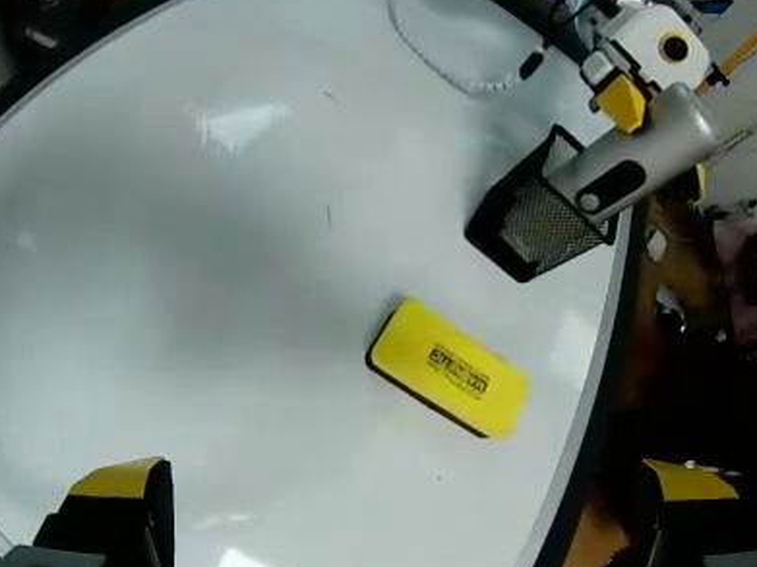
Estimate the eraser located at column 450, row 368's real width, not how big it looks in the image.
That'd be about 5.5 cm.

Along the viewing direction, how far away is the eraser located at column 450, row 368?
Somewhere near 26.4 cm.

